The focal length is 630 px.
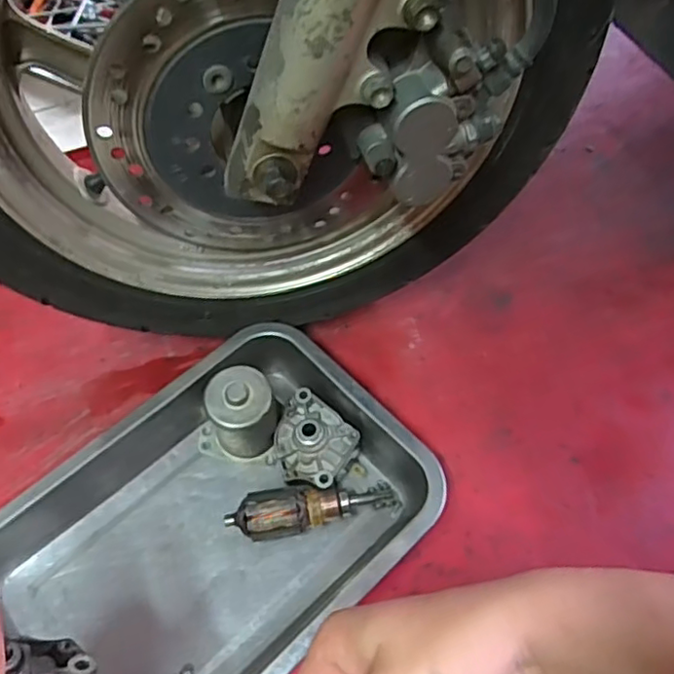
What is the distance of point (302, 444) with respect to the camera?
0.474 metres

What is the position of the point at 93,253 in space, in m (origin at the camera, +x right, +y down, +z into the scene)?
(-0.166, -0.057, 0.428)

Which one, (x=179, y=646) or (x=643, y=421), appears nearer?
(x=179, y=646)

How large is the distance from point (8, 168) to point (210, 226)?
0.119 metres

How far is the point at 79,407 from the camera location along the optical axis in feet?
1.719

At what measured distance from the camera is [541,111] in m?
0.406

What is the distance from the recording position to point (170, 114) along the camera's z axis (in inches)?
13.05

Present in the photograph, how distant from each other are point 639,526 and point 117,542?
1.257ft

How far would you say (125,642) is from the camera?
0.427 meters

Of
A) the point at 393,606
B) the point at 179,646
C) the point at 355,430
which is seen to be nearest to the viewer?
the point at 393,606

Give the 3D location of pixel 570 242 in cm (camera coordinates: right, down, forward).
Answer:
(21.7, -8.8, 58.6)

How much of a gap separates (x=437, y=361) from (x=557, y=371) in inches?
3.94

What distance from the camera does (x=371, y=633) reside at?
27.2 centimetres

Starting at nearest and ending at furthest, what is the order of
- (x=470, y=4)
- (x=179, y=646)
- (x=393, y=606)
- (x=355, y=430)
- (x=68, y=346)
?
(x=393, y=606) → (x=470, y=4) → (x=179, y=646) → (x=355, y=430) → (x=68, y=346)

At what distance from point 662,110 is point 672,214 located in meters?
0.149

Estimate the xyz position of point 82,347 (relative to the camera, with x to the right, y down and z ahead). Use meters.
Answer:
(-0.223, 0.009, 0.550)

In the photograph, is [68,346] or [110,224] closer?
[110,224]

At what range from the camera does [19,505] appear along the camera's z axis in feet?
1.406

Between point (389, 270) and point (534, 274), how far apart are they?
0.156m

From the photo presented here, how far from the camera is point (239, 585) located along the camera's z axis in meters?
0.448

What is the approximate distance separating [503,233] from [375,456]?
24.9cm

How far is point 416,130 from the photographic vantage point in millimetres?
314

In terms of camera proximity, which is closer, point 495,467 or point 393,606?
point 393,606
